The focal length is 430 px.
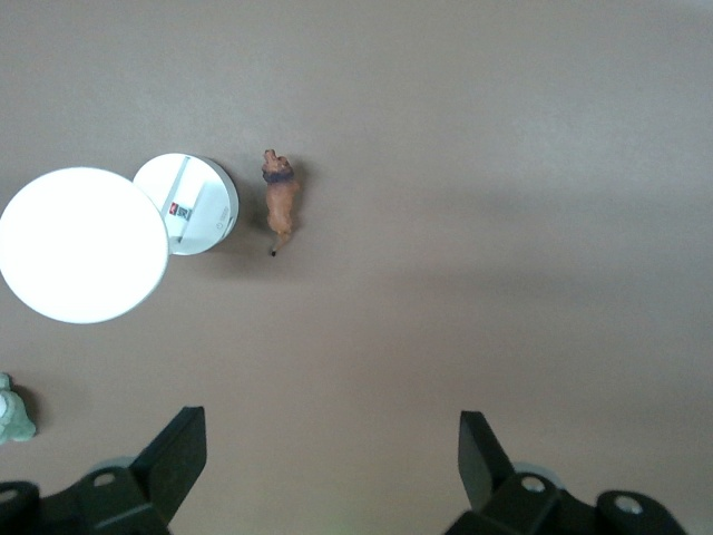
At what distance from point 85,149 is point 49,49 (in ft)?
0.367

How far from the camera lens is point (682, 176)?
533mm

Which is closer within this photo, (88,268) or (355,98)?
(88,268)

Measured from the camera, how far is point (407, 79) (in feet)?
1.645

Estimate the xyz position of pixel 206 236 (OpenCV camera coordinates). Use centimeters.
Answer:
(-18.1, -4.2, 50.8)

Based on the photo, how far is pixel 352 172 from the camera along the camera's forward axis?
20.73 inches

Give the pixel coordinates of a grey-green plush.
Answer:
(11, 410)

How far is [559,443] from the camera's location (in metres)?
0.625

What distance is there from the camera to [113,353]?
1.906ft

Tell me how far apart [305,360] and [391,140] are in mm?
307

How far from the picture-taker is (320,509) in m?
0.647

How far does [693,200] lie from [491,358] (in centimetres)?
32.3

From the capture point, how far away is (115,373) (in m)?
0.588

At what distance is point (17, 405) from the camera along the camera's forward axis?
0.572 metres

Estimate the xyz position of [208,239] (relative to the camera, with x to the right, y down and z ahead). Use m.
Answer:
(-0.178, -0.039, 0.508)

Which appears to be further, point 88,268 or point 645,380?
point 645,380

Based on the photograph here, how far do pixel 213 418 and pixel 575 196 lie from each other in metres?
0.568

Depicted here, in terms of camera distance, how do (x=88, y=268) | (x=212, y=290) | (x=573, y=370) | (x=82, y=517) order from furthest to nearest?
(x=573, y=370)
(x=212, y=290)
(x=88, y=268)
(x=82, y=517)
